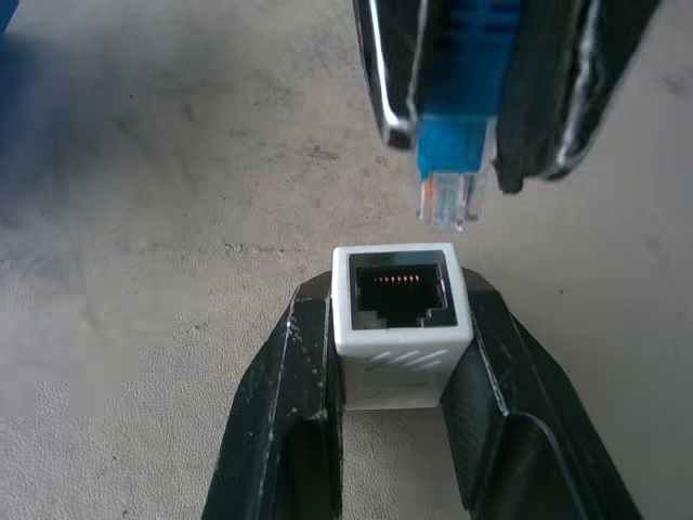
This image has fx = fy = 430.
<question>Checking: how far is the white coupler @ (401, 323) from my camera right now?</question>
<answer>about 72 mm</answer>
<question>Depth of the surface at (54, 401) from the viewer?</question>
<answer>about 87 mm</answer>
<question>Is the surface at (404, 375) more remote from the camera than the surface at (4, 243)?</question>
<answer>no</answer>
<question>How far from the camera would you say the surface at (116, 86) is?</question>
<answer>about 134 mm</answer>
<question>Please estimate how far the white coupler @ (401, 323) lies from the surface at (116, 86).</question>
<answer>about 123 mm</answer>
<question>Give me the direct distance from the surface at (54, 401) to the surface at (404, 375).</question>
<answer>about 72 mm</answer>
